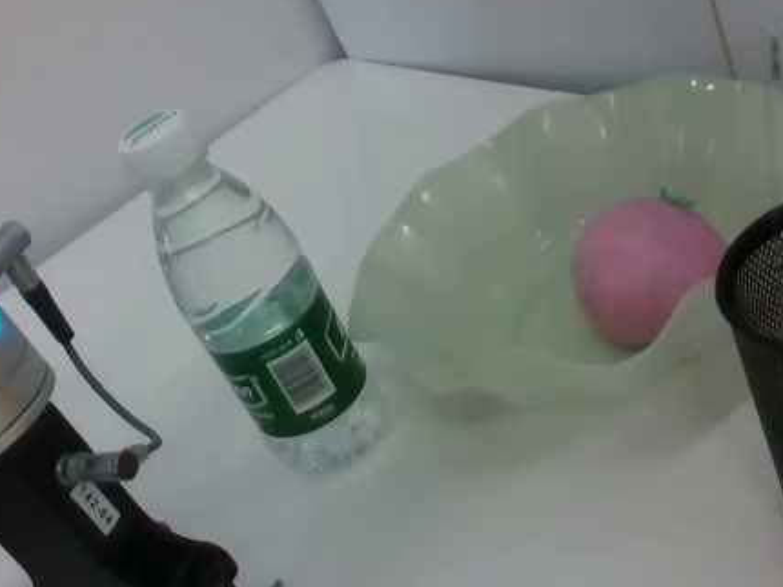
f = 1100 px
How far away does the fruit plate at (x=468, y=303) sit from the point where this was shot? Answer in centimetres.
About 55 centimetres
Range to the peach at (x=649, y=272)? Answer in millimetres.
About 448 millimetres
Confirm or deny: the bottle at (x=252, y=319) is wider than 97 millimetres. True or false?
False
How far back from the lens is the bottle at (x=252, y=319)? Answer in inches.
About 18 inches
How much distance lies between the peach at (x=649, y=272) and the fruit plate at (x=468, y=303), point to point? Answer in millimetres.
About 118 millimetres
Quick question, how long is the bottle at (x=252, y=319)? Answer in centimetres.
About 18 centimetres
